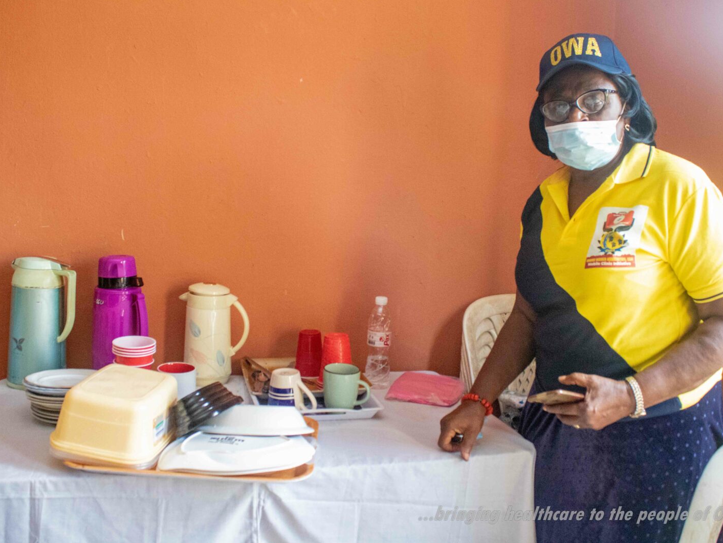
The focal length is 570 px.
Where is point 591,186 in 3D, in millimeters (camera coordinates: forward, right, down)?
(1273, 513, -189)

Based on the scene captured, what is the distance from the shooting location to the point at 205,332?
60.4 inches

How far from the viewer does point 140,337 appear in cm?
133

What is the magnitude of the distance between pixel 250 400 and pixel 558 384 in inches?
29.2

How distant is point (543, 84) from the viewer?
1.27 meters

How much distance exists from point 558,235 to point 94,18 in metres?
1.33

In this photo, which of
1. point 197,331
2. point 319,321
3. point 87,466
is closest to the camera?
point 87,466

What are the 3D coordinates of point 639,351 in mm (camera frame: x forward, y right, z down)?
(1132, 551, 157)

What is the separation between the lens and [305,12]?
66.8 inches

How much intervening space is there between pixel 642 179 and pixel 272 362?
1100 mm

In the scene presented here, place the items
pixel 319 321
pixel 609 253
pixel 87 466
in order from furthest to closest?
pixel 319 321 → pixel 609 253 → pixel 87 466

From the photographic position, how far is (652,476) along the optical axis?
3.68ft

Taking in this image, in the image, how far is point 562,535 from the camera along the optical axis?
4.09 feet

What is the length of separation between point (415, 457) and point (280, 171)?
3.11ft

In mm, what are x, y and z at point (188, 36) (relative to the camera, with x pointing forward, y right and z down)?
(1611, -486, -659)

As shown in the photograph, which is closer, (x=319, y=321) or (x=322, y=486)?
(x=322, y=486)

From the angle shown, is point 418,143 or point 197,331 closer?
point 197,331

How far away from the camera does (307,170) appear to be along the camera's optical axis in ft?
5.75

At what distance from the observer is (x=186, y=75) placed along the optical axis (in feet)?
5.31

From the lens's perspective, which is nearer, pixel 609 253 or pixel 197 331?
pixel 609 253

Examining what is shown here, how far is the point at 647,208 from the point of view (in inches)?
44.5

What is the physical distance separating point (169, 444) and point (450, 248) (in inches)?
45.7

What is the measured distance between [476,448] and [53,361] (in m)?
1.07
